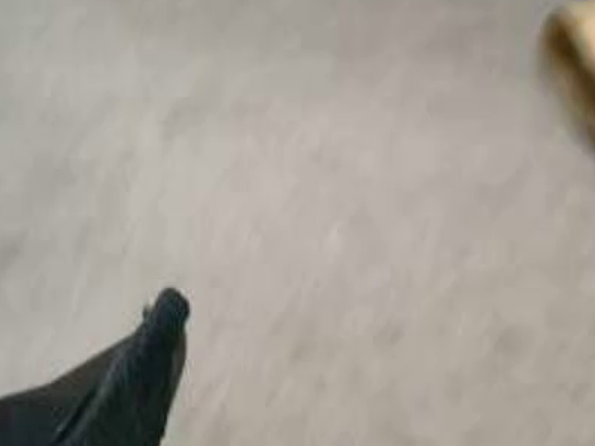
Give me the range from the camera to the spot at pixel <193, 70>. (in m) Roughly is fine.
0.44
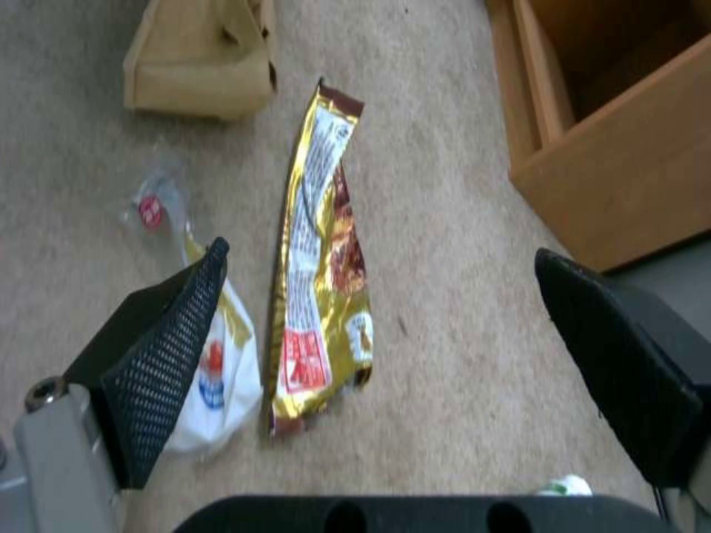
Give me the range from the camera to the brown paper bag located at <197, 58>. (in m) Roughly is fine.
0.21
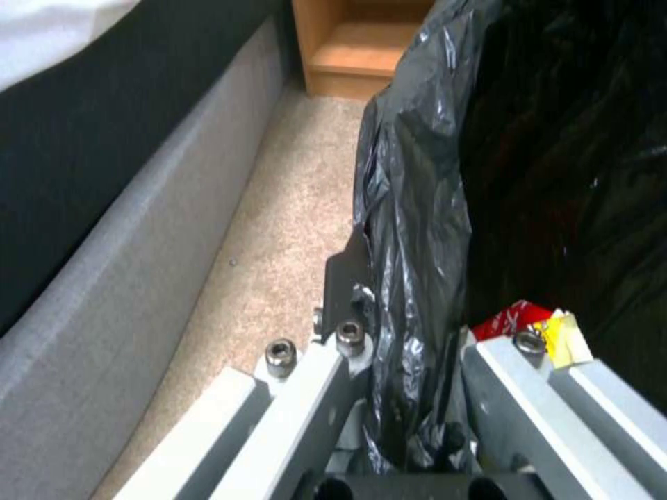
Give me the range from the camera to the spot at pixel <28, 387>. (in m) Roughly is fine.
0.31
